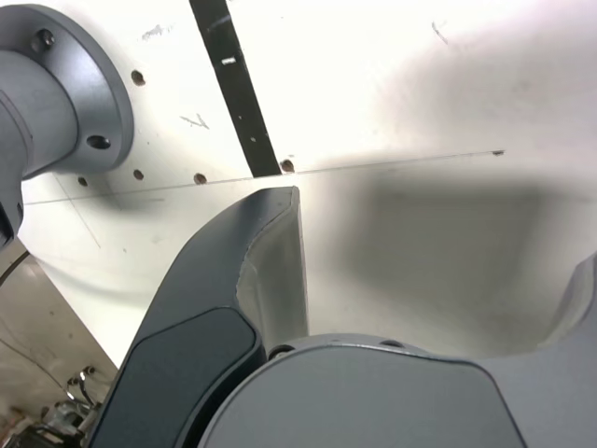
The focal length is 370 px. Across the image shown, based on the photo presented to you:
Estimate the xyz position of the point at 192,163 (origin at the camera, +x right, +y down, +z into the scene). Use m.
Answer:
(-0.068, -0.040, 0.239)

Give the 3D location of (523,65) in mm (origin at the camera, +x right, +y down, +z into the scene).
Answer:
(98, -68, 154)

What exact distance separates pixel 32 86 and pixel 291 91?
14.0 cm

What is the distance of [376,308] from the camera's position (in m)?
0.259

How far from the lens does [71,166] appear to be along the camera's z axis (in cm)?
24.6

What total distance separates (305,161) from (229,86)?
6.0 centimetres

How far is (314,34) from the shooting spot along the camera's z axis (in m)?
0.173

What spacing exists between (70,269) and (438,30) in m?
0.372

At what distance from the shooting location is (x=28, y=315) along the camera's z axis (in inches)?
87.32

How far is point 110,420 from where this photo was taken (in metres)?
0.059

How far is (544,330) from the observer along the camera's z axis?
0.736 ft

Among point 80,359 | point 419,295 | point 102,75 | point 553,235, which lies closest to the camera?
point 553,235

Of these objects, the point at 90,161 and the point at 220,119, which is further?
the point at 90,161

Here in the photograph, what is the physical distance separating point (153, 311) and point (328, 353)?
0.040 metres

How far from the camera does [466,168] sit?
185 mm

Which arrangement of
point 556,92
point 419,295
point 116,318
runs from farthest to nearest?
1. point 116,318
2. point 419,295
3. point 556,92

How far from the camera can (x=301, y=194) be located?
0.225 m

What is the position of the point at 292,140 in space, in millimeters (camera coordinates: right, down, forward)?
(-2, -48, 207)

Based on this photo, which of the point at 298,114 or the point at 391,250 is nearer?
the point at 298,114

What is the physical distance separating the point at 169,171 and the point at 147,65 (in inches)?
2.67

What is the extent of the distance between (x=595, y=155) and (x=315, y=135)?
13.2cm

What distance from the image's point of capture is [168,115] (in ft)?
0.733

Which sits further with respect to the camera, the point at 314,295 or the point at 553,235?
the point at 314,295
